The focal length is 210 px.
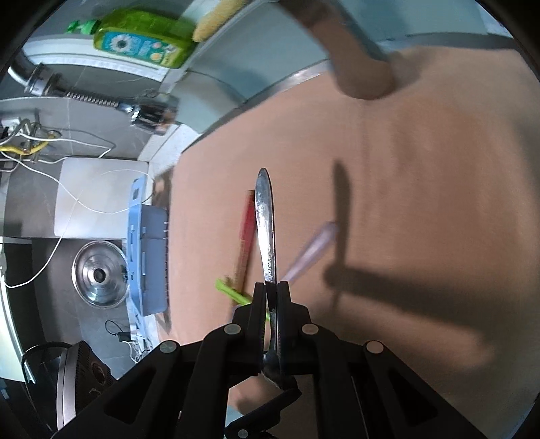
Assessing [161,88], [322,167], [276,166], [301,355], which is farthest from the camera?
[161,88]

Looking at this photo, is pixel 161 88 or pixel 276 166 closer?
pixel 276 166

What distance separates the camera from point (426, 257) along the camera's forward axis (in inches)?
3.73

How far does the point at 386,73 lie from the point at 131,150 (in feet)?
2.365

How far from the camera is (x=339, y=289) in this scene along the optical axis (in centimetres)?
13.5

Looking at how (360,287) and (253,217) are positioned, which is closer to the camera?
(360,287)

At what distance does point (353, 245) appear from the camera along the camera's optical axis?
12.9 centimetres

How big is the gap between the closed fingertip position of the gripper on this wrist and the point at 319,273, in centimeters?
3.9

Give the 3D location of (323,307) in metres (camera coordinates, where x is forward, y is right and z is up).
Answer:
(0.143, 0.039, -0.055)

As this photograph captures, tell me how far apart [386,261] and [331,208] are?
53mm

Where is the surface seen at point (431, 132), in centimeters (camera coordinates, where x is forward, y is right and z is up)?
(8.7, 9.8, 6.1)

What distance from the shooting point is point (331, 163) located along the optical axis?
0.140 m

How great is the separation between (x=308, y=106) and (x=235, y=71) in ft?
0.437

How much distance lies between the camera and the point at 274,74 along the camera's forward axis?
0.672 ft

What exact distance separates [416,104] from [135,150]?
2.412 ft

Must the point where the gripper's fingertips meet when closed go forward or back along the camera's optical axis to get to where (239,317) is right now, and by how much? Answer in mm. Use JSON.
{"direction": "back", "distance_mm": 40}

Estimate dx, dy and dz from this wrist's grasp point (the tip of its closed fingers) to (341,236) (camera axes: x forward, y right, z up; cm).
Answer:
(0.6, 4.7, 3.4)

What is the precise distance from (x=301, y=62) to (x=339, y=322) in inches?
10.36

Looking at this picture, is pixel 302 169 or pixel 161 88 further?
pixel 161 88

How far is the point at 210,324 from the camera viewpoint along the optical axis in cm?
26.2

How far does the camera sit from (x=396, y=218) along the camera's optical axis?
0.356ft

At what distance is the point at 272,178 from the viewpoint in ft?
0.591

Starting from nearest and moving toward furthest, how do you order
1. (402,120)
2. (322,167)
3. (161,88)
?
(402,120) < (322,167) < (161,88)

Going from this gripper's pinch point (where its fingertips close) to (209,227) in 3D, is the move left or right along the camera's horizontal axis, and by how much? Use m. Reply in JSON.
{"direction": "left", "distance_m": 0.078}

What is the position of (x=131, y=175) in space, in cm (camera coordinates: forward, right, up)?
(58.9, -48.6, 20.0)

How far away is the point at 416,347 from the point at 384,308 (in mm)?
36

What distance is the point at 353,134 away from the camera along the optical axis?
0.414 feet
